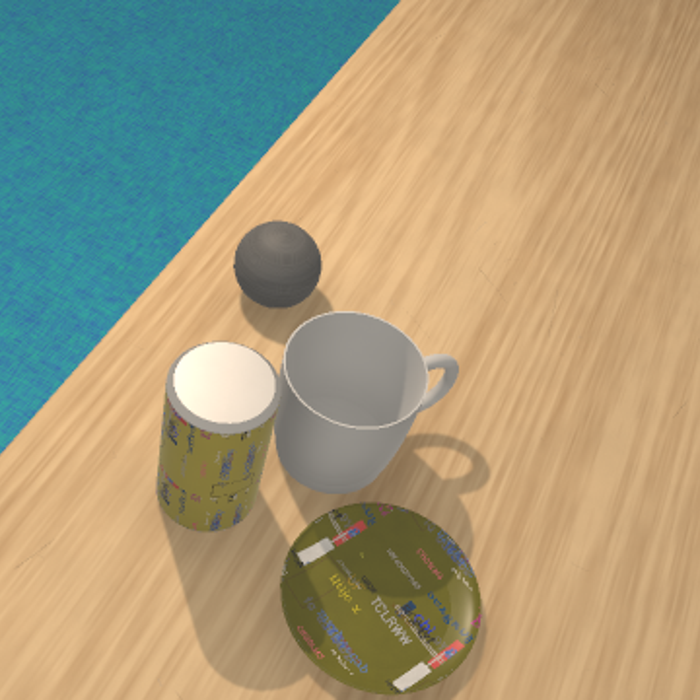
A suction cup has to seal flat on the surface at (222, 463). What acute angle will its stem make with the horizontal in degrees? 0
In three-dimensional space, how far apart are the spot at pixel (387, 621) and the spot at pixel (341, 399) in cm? 17.1
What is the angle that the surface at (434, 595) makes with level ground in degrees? 0
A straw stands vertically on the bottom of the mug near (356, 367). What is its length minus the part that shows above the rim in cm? 8.7
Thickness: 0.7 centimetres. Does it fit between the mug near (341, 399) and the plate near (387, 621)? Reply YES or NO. YES
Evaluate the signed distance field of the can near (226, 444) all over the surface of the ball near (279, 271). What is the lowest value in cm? 12.0
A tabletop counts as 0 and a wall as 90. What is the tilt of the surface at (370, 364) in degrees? 86
